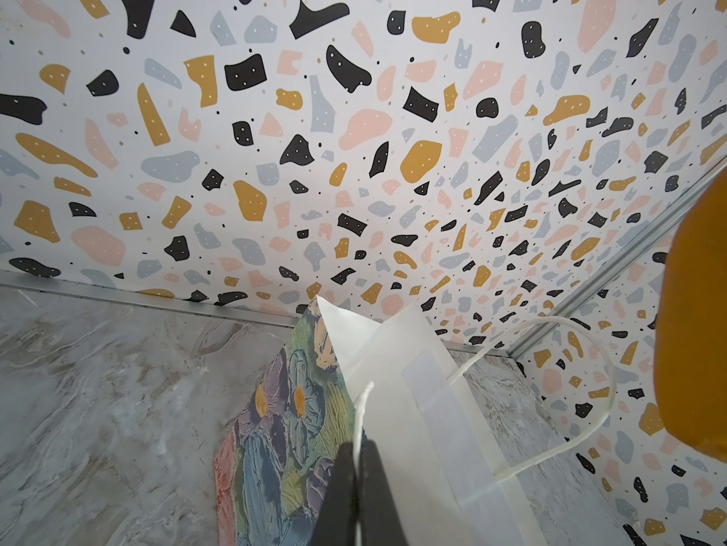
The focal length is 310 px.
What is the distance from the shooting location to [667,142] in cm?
59.7

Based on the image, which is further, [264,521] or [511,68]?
[511,68]

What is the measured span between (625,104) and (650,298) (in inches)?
17.94

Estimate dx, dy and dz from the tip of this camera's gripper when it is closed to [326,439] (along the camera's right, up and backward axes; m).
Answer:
(-0.022, -0.052, -0.113)

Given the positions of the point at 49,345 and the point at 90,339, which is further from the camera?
the point at 90,339

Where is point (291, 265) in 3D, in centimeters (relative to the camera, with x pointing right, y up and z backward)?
(-12.4, 1.1, -52.1)

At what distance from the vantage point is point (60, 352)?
0.344 metres

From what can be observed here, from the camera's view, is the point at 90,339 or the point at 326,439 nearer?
the point at 326,439

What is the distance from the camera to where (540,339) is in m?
0.893

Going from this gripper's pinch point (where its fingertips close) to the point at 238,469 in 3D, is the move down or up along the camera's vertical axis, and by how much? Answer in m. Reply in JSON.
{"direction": "down", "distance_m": 0.131}

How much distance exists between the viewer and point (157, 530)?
28.0 cm

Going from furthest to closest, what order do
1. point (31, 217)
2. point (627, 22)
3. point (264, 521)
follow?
point (627, 22) > point (31, 217) > point (264, 521)

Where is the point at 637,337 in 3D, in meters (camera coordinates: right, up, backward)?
(0.650, -0.144, -0.736)

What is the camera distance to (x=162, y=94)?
32.6 centimetres

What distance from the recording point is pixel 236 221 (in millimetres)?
442

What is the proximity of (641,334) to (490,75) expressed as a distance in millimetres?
692

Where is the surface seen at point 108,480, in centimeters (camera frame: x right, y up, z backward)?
(-25.5, -19.4, -28.7)

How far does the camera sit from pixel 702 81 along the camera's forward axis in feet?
1.750

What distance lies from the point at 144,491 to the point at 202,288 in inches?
10.91

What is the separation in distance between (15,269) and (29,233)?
6.5 cm

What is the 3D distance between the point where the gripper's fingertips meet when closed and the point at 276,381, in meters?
0.203

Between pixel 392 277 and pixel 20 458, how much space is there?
1.753 ft

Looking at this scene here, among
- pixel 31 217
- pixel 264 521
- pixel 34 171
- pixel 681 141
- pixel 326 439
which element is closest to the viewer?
pixel 326 439

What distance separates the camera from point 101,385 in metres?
0.340

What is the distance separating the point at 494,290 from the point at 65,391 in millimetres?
766

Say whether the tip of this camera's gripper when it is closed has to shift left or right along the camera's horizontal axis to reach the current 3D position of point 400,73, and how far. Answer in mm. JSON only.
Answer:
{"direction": "right", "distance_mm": 48}

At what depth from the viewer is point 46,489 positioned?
0.262 meters
